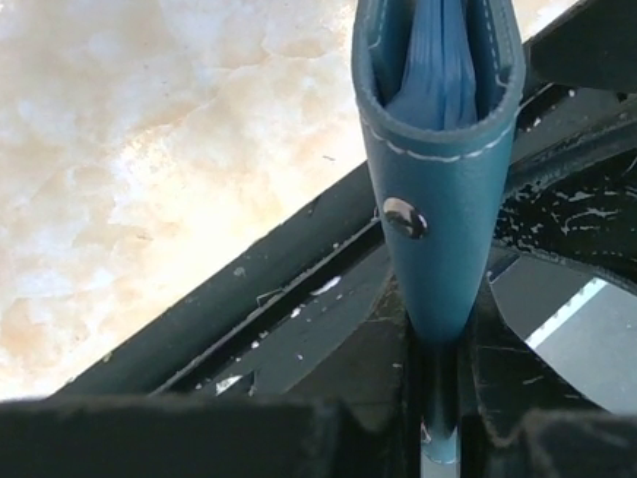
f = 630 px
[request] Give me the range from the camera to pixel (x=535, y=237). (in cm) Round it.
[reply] About 12 centimeters
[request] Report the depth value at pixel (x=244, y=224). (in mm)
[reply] About 279 millimeters
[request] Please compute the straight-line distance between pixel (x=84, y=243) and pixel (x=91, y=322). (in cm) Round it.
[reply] About 3 centimeters
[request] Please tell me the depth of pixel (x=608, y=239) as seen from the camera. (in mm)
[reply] About 111 millimeters
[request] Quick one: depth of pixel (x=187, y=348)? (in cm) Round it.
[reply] About 30 centimeters
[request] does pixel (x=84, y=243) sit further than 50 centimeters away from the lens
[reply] No
